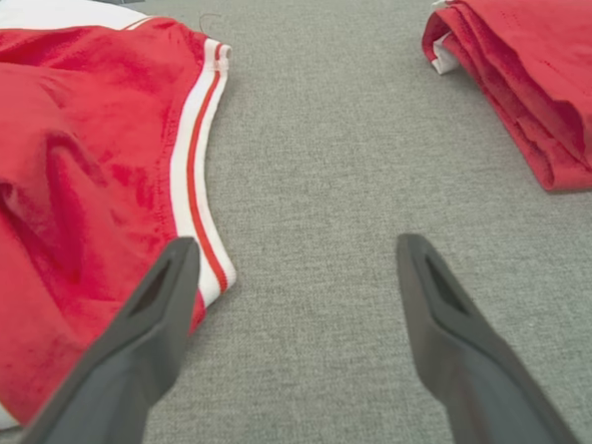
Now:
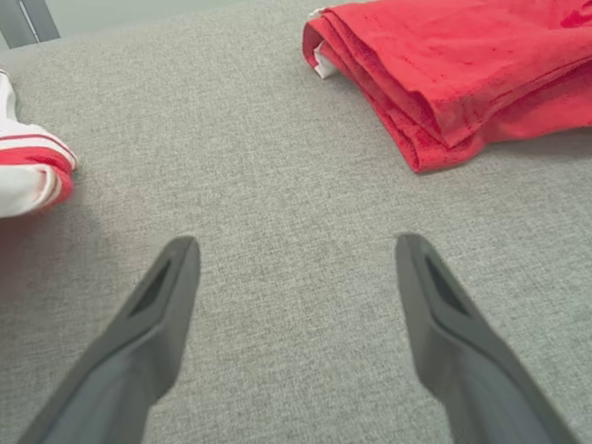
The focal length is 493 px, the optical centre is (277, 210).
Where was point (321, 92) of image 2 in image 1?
[438, 89]
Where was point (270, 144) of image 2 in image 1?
[384, 138]
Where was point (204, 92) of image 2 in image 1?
[311, 74]
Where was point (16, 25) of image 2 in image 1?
out of view
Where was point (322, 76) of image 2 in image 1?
[439, 72]
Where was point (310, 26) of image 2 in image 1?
[436, 16]
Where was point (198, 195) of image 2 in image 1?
[306, 183]
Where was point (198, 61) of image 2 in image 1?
[304, 40]
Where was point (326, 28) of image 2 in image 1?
[455, 20]
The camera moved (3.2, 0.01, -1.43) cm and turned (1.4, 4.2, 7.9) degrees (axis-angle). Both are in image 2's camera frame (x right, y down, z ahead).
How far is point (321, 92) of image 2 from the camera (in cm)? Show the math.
Match in image 1: (438, 89)
Lens distortion: small
Corrected for the turn = (438, 89) rotated by (-1.4, -4.2, -7.9) degrees = (381, 86)
Shift in x = 381 - 321 = 60 px
Pixels from centre = 381 - 277 = 104 px
Depth = (focal length · move right - pixels from centre · move ahead) / shift = (493 · 3.2 - 104 · (-1.43)) / 60 = (1577.6 - (-148.72)) / 60 = 1726.32 / 60 = 28.8 cm
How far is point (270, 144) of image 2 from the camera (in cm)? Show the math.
Match in image 1: (384, 138)
Lens distortion: small
Corrected for the turn = (384, 138) rotated by (-1.4, -4.2, -7.9) degrees = (337, 140)
Shift in x = 337 - 270 = 67 px
Pixels from centre = 337 - 277 = 60 px
Depth = (focal length · move right - pixels from centre · move ahead) / shift = (493 · 3.2 - 60 · (-1.43)) / 67 = (1577.6 - (-85.8)) / 67 = 1663.4 / 67 = 24.8 cm
